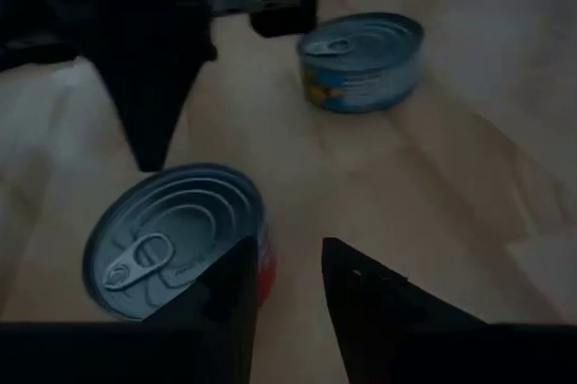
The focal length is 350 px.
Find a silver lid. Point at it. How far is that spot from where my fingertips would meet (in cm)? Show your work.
Where the fingertips would meet: at (296, 255), depth ≈ 11.0 cm
Silver lid: at (364, 42), depth ≈ 23.8 cm
Forward = object depth - fingertip depth = 23.8 - 11.0 = 12.8 cm
Right of the fingertips ≈ 5.9 cm
Down from the fingertips ≈ -12.5 cm
Straight-line distance = √(forward² + right² + down²) = √(12.8² + 5.9² + (-12.5)²) = 18.8 cm
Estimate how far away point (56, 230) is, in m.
0.221
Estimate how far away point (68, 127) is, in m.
0.311
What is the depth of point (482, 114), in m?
0.209
